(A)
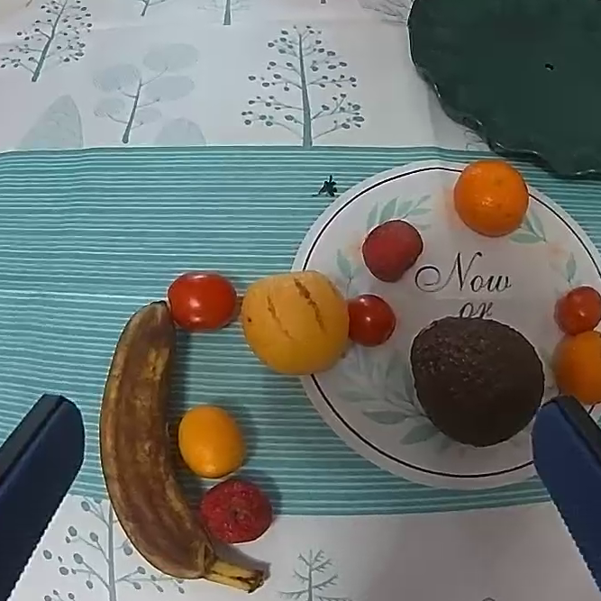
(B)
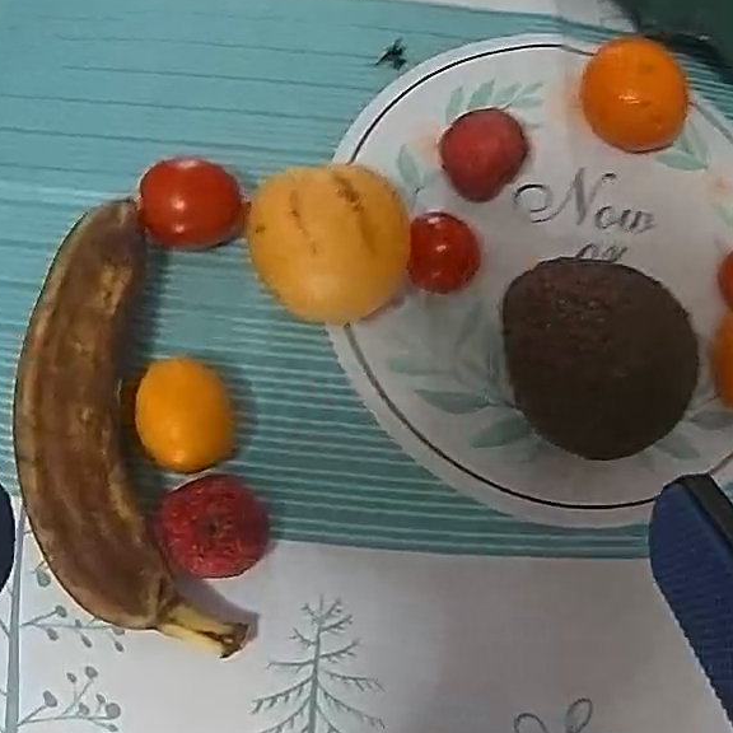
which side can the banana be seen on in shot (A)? Left
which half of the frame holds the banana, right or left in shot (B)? Left
